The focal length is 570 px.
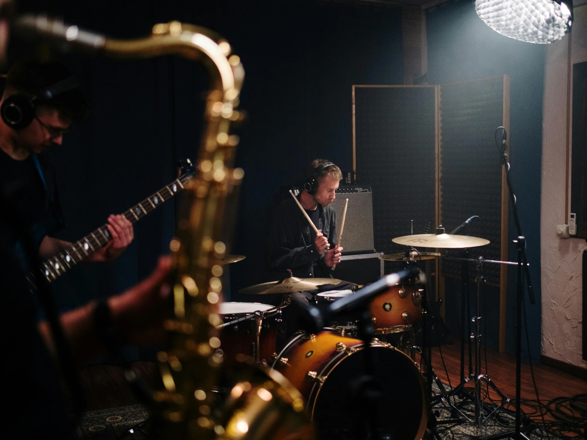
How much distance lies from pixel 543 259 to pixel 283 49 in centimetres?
288

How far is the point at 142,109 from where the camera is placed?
4.63m

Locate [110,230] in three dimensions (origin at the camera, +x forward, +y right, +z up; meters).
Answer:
(2.45, -0.79, -0.04)

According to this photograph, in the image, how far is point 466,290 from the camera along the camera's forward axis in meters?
3.78

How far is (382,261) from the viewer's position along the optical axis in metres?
5.02

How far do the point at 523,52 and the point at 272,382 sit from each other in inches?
171

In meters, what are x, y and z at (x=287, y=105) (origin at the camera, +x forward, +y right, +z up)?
(5.22, -0.06, 1.06)

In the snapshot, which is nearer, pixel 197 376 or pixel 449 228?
pixel 197 376

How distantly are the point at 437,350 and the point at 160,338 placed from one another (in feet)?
14.5

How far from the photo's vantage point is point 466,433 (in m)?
3.29

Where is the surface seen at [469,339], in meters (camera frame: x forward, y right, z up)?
(3.70, 1.15, -0.78)

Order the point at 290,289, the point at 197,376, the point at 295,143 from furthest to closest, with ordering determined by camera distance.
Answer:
the point at 295,143 → the point at 290,289 → the point at 197,376

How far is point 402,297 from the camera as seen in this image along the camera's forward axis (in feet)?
10.8

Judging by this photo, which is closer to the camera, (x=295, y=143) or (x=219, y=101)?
(x=219, y=101)

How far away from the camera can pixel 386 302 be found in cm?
326

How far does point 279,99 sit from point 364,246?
61.0 inches

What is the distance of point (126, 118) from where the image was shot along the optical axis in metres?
4.58

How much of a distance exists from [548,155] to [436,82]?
149 cm

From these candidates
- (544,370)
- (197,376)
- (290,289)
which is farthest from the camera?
(544,370)

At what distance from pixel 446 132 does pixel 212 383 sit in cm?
483

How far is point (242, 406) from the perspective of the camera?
3.20 feet

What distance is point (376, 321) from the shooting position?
3.24 meters

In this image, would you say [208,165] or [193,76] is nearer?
[208,165]
